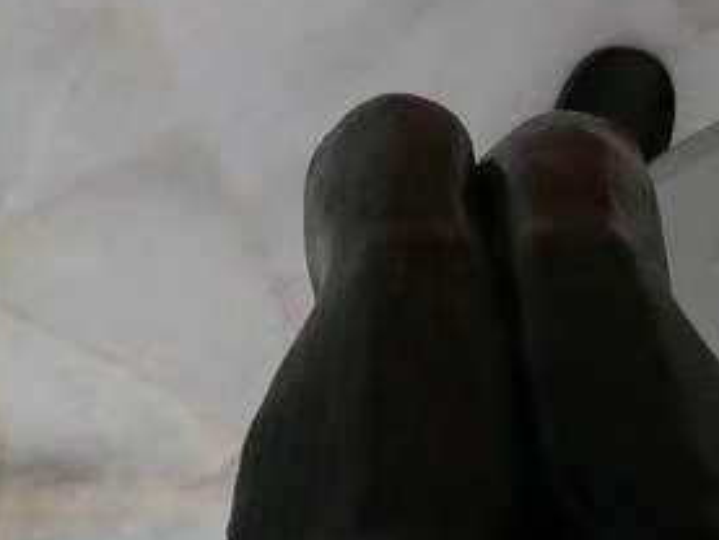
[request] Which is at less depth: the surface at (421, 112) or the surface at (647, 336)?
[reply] The surface at (647, 336)
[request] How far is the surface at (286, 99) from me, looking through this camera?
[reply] 24.9 inches
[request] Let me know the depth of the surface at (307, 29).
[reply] 24.5 inches
